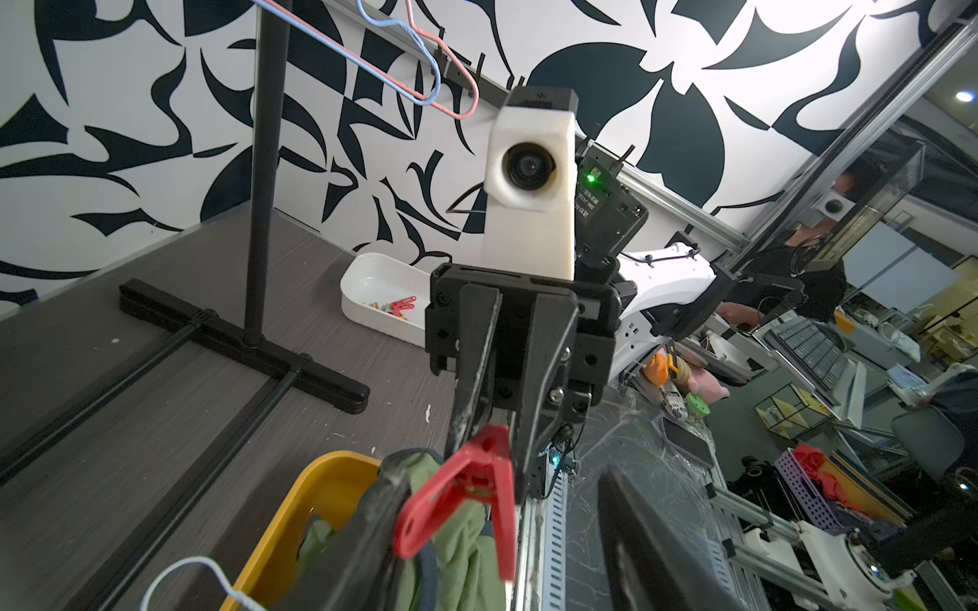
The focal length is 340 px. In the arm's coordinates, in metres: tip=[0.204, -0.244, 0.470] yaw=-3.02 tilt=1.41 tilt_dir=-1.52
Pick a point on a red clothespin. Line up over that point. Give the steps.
Red clothespin: at (473, 476)
Where the gripper would land: (499, 487)
Error right in the picture ≈ -0.006 m
Error up in the picture ≈ 0.004 m
Picture right, in the arm's axes = (cos(yaw), sin(yaw)) = (cos(-3.02), sin(-3.02)) = (-0.993, -0.121)
Picture up, in the arm's axes = (-sin(yaw), cos(yaw)) = (0.121, -0.993)
Move = error right × picture right + error up × picture up = -0.006 × (-0.993, -0.121) + 0.004 × (0.121, -0.993) = (0.006, -0.003) m
New position = tip + move = (0.204, -0.244) + (0.006, -0.003) = (0.210, -0.247) m
Distance to move = √(0.006² + (-0.003)²) = 0.007 m
Already lined up (within 0.02 m)? 0.007 < 0.02, so yes
